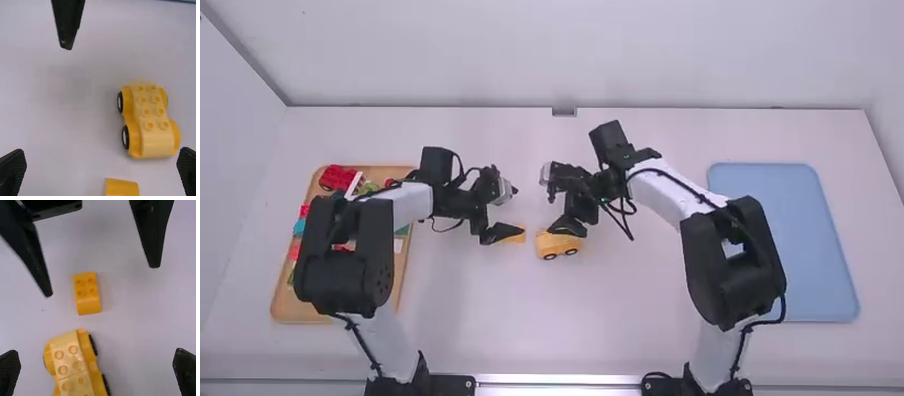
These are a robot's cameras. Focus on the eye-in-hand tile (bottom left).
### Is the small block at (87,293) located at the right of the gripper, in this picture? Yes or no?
No.

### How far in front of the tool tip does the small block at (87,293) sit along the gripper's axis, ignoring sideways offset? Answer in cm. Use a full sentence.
The remaining forward travel before the fingers are even with the small block at (87,293) is 12.4 cm.

